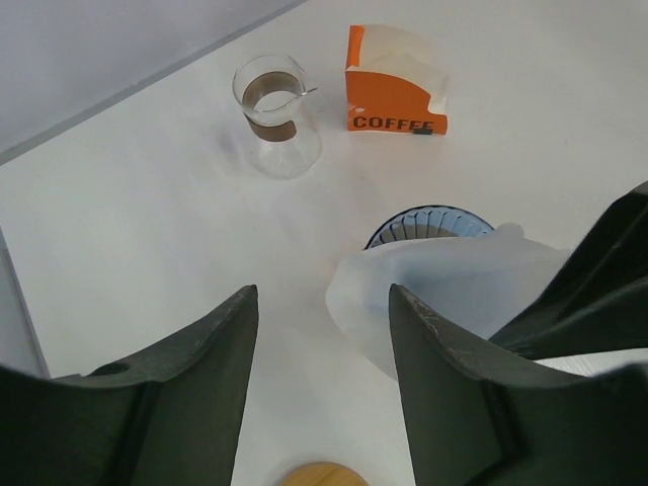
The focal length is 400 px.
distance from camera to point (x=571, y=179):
47.3 cm
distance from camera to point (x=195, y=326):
10.2 cm
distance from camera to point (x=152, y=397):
6.0 cm
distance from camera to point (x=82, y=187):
52.7 cm
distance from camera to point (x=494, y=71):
52.4 cm
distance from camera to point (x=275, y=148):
51.9 cm
